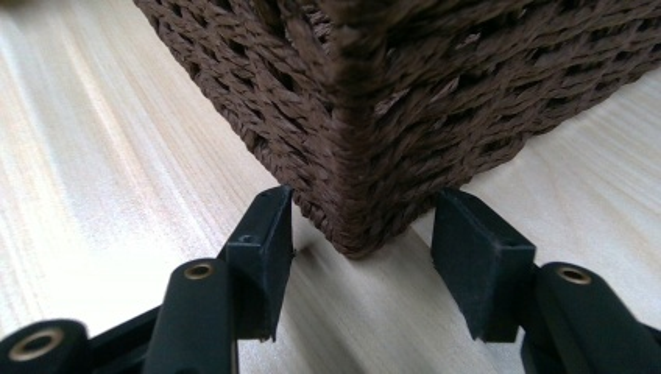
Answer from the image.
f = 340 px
From where the picture was taken, pixel 200,187 is about twelve centimetres away.
Along the camera's viewing axis, pixel 167,16 is twelve centimetres out.
The distance between the lens and pixel 557,169 is thirteen centimetres.
The distance from the camera to pixel 613,265 is eleven centimetres.
Pixel 424,262 appears at a camera distance of eleven centimetres.
The z-distance from the camera to pixel 63,226 is twelve centimetres.
The depth at pixel 318,225 is ten centimetres.
